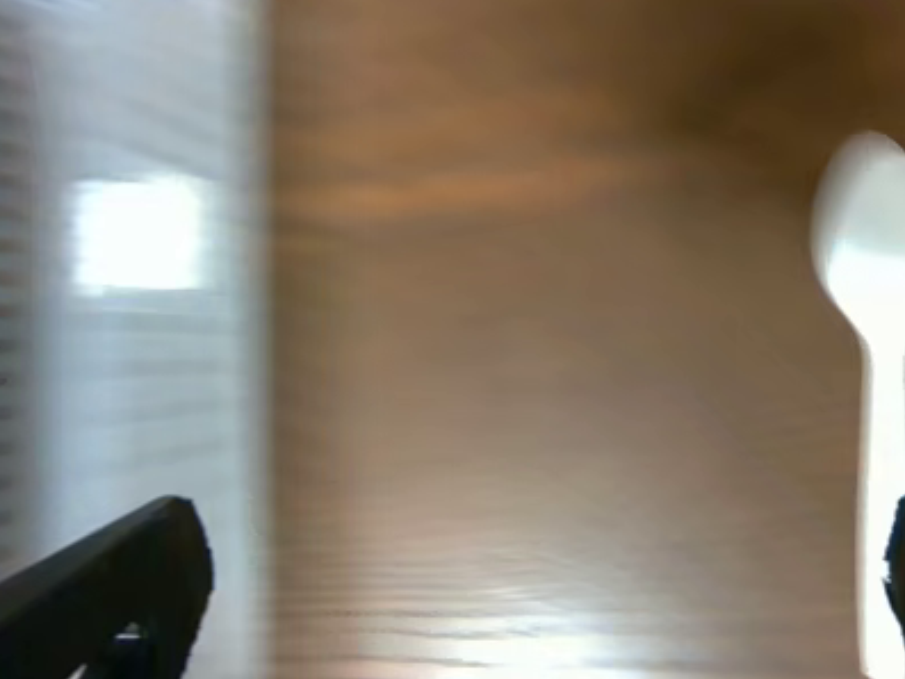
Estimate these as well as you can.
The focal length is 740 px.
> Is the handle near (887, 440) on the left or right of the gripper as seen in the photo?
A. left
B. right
B. right
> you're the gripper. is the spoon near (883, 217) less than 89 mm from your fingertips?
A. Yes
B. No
B. No
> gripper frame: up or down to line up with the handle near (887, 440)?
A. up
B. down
B. down
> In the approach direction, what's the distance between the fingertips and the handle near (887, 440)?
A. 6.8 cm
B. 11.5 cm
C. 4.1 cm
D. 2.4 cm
B. 11.5 cm
